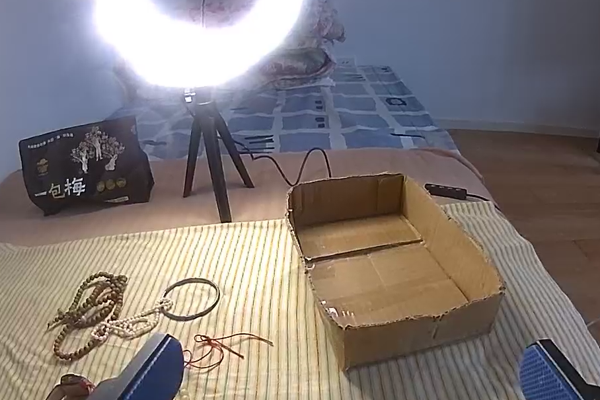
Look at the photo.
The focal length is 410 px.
Would you be wrong to say the black printed bag at (96, 162) is in neither the centre nor the left of the picture? Answer: Yes.
If I poke the black printed bag at (96, 162) on its right side, will it slide toward the centre of the photo? Answer: No.
